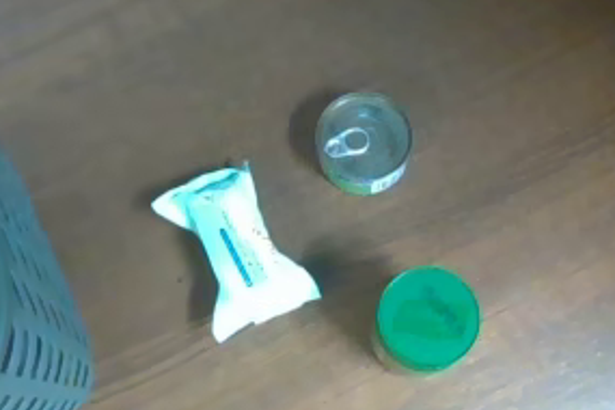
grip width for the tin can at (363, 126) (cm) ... 7
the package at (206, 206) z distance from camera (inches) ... 21
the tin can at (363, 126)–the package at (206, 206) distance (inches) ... 5
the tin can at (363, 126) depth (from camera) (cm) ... 55
